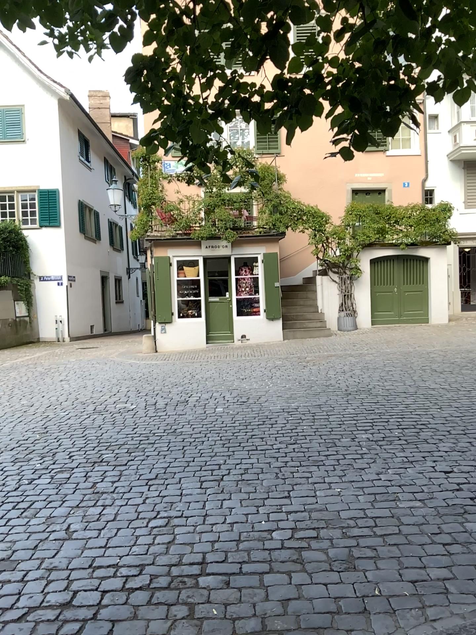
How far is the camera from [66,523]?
3607mm

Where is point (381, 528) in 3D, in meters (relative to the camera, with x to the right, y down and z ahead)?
(0.90, 1.33, 3.31)

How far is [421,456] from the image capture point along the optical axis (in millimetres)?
4449

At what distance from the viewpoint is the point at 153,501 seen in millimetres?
3904

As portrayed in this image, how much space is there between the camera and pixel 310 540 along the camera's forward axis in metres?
3.21

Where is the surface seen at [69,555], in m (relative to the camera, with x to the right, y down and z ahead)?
(-1.01, 1.43, 3.16)

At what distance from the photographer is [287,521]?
3490 mm

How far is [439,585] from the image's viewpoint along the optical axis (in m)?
2.67

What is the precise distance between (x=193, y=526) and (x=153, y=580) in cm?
65

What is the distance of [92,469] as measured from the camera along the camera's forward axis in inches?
184

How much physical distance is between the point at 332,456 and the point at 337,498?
0.83 meters

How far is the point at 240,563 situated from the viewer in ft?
9.83

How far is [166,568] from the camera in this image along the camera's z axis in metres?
2.97

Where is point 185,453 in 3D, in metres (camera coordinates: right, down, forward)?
(-0.50, 1.29, 4.93)
